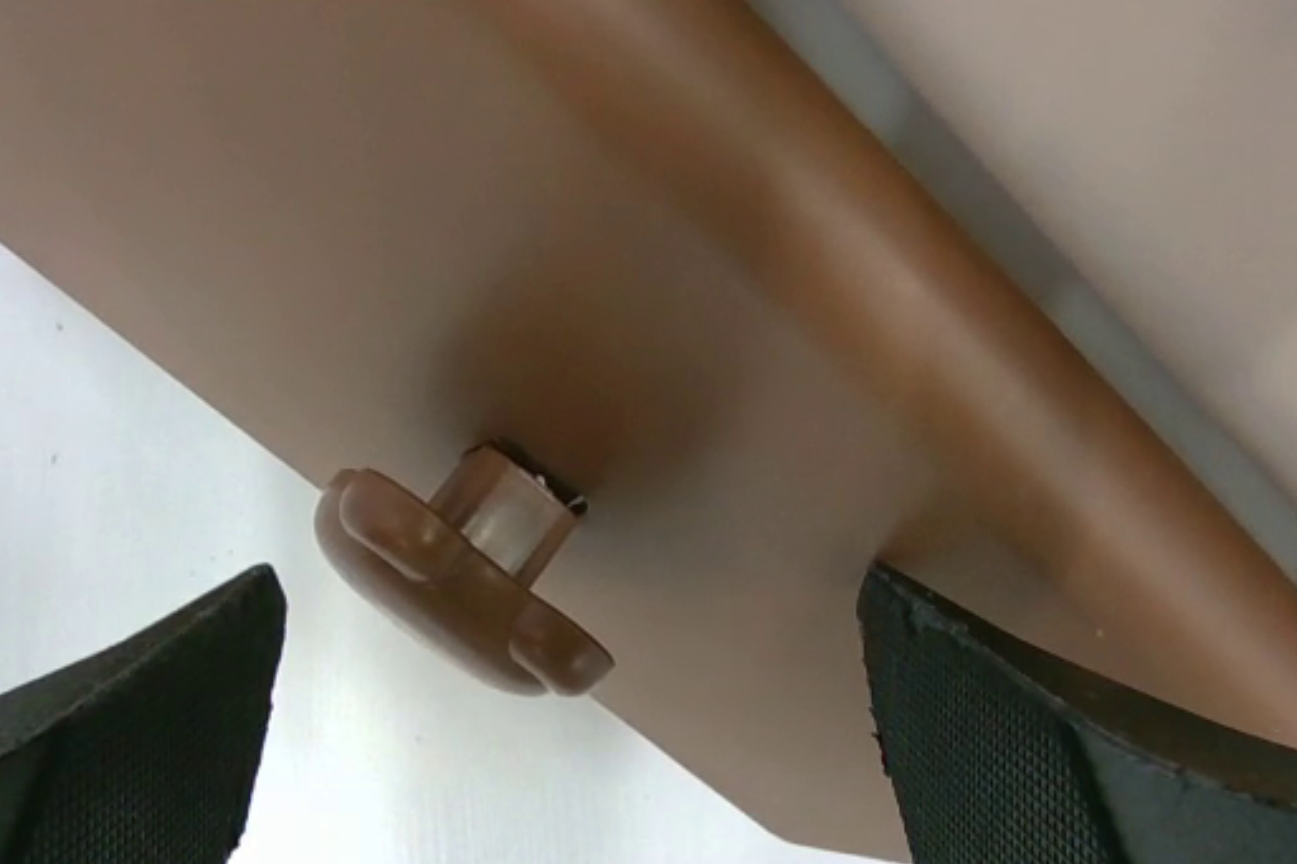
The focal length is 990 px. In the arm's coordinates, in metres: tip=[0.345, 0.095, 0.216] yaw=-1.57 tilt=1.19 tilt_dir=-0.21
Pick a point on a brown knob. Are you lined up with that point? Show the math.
Brown knob: pixel (462, 581)
Going straight down, the gripper lands at: (284, 670)
Gap right in the image ≈ -0.018 m, after correcting for the viewing angle (in raw pixels, the point is right of the landing spot)
Gap up in the image ≈ -0.001 m
Image right, in the arm's axes = (cos(yaw), sin(yaw)) = (cos(-1.57), sin(-1.57)) = (0.001, -1.000)
Image up, in the arm's axes = (-sin(yaw), cos(yaw)) = (1.000, 0.001)
Move = gap right * image right + gap up * image up = -0.018 * (0.001, -1.000) + (-0.001) * (1.000, 0.001) = (-0.001, 0.018) m
Target = tip + move = (0.345, 0.095) + (-0.001, 0.018) = (0.344, 0.113) m
Length of the move = sqrt((-0.001)^2 + 0.018^2) = 0.018 m
Lined up (within 0.02 m)? 0.018 < 0.02, so yes
